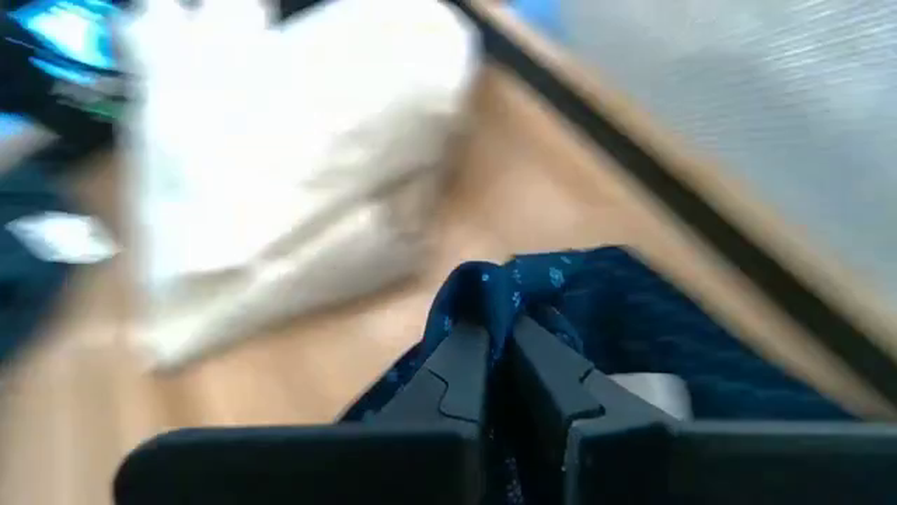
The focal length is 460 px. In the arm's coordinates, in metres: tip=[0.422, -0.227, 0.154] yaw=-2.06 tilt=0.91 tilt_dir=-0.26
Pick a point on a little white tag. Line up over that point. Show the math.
Little white tag: at (63, 237)
Going straight down, the gripper lands at: (556, 431)
Gap right in the picture ≈ -0.395 m
Gap up in the picture ≈ 0.167 m
Picture right, in the arm's axes = (cos(yaw), sin(yaw)) = (cos(-2.06), sin(-2.06)) = (-0.470, -0.883)
Picture up, in the arm's axes = (-sin(yaw), cos(yaw)) = (0.883, -0.470)
Move = gap right · picture right + gap up · picture up = -0.395 · (-0.470, -0.883) + 0.167 · (0.883, -0.470) = (0.333, 0.270) m
Target = tip + move = (0.422, -0.227) + (0.333, 0.270) = (0.755, 0.043) m
Length of the move = √(0.333² + 0.270²) = 0.429 m
Lined up to begin with (within 0.02 m)? 0.429 ≥ 0.02, so no
